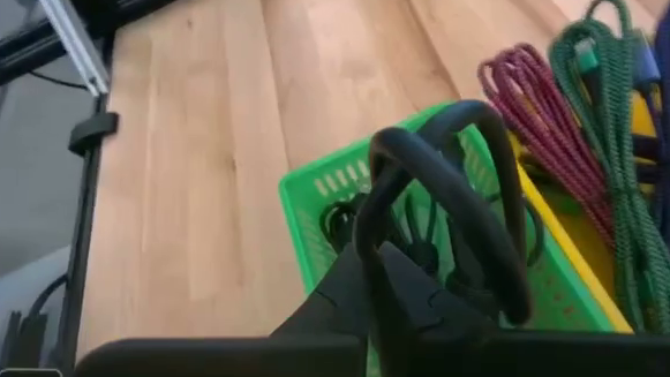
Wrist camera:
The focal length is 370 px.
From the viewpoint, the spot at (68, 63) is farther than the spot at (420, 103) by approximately 0.192 metres.
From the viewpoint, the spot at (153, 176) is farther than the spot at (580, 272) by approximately 0.186 metres.
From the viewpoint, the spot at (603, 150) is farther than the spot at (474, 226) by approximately 0.104 metres.
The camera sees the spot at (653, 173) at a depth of 0.164 metres.
